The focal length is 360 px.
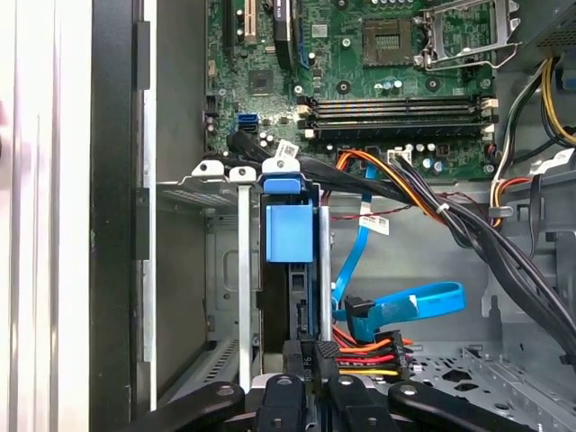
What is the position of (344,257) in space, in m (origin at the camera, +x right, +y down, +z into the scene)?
(0.052, 0.033, 0.317)

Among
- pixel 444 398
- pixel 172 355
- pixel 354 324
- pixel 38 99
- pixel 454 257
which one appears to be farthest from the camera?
pixel 38 99

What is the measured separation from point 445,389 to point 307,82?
0.258m

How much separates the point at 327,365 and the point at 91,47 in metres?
0.166

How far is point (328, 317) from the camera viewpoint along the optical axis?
0.172 meters

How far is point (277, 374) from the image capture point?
11.9 centimetres

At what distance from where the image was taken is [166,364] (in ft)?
0.683

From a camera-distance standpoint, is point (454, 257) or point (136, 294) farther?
point (454, 257)

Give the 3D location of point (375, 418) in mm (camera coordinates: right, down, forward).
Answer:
(22, 49, 88)

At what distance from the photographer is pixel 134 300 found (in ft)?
0.501

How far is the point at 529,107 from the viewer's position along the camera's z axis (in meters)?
0.299

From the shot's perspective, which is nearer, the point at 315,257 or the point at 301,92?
the point at 315,257

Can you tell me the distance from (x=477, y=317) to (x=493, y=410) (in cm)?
11.4

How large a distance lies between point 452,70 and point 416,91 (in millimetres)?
35

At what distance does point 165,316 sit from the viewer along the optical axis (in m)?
0.215

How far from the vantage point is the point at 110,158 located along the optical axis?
153mm

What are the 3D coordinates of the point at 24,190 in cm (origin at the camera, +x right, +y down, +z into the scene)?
(-25.3, -2.9, 34.2)

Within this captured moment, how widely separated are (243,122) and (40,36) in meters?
0.233

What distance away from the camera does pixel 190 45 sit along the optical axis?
0.262m

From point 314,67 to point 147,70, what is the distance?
0.604 feet

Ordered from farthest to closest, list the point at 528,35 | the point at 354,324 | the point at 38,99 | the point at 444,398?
1. the point at 38,99
2. the point at 528,35
3. the point at 354,324
4. the point at 444,398

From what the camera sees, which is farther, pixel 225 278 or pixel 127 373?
pixel 225 278

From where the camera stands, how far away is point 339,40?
30.7 cm
